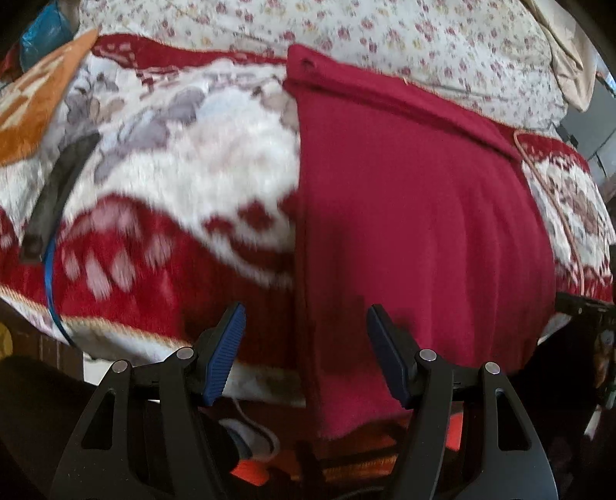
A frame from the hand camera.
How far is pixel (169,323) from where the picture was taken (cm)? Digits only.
11.8
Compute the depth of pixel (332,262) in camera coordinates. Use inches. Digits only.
5.7
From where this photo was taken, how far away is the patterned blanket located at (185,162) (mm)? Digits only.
155
